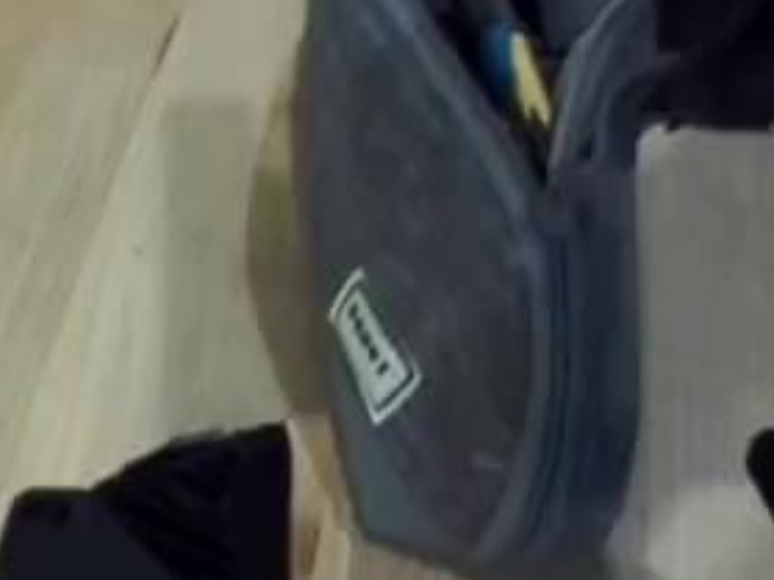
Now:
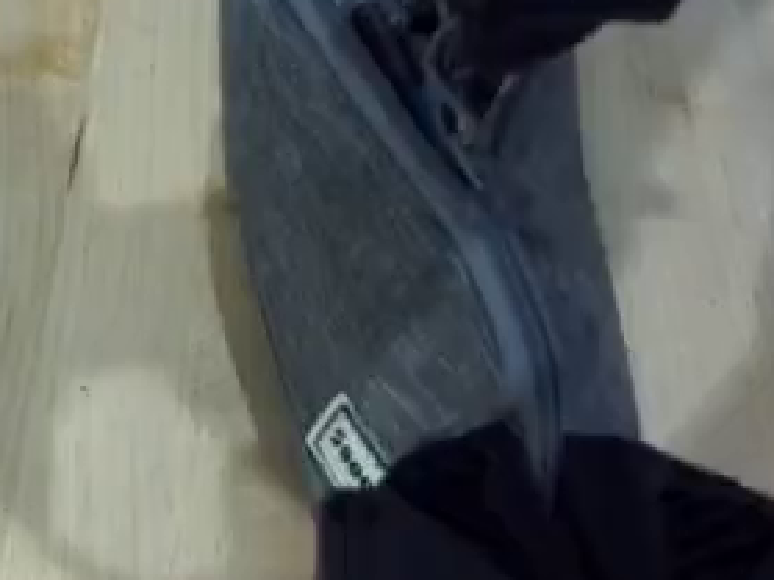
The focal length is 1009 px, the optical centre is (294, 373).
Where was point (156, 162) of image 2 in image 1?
[236, 68]
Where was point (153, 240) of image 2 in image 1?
[222, 135]
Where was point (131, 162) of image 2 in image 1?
[213, 65]
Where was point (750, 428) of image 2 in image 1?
[740, 390]
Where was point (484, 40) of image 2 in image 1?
moved
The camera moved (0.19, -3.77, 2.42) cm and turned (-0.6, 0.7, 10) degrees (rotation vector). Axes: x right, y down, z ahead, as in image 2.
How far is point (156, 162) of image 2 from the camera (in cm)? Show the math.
Same point in image 1: (236, 68)
Lens distortion: small
Corrected for the turn = (236, 68) rotated by (0.6, -0.7, -10) degrees = (170, 72)
Parallax in y = 72 - 162 = -90 px
Pixels from centre = 72 - 373 = -301 px
Depth = (focal length * move down - pixels from centre * move ahead) / parallax = (1009 * (-3.77) - (-301) * 2.42) / (-90) = (-3803.93 - (-728.42)) / (-90) = -3075.51 / (-90) = 34.2 cm
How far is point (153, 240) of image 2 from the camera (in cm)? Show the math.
Same point in image 1: (222, 135)
Lens distortion: small
Corrected for the turn = (222, 135) rotated by (0.6, -0.7, -10) degrees = (168, 141)
Parallax in y = 141 - 240 = -99 px
Pixels from centre = 141 - 373 = -232 px
Depth = (focal length * move down - pixels from centre * move ahead) / parallax = (1009 * (-3.77) - (-232) * 2.42) / (-99) = (-3803.93 - (-561.44)) / (-99) = -3242.49 / (-99) = 32.8 cm
